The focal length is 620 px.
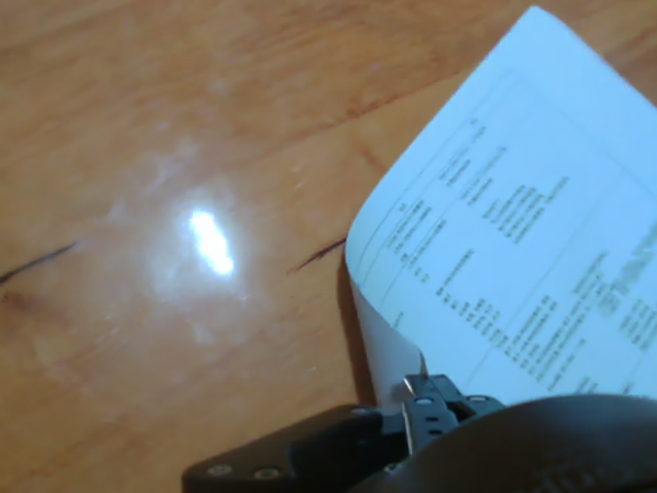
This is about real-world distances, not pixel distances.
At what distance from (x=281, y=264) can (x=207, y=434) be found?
0.288ft

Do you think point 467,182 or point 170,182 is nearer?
point 170,182

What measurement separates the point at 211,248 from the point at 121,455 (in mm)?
103

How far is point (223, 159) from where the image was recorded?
0.31m

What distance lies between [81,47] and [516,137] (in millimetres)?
232

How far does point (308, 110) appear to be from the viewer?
0.32 meters

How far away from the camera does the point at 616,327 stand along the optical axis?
332 millimetres

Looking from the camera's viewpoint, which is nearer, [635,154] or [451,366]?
[451,366]

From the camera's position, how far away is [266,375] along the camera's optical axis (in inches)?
11.76

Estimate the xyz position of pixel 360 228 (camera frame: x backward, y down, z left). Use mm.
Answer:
(-316, -9, -16)

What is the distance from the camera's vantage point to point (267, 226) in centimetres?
31.1

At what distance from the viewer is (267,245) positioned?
0.31 metres

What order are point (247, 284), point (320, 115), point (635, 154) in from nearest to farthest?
point (247, 284), point (320, 115), point (635, 154)

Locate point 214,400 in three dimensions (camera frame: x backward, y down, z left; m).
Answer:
(-0.293, 0.073, 0.054)

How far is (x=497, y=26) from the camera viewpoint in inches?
13.79

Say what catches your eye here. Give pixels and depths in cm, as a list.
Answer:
- paper [548,260]: 33.1 cm
- table [81,163]: 30.1 cm

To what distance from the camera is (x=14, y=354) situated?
281mm

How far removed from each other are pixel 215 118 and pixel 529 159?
0.557 ft
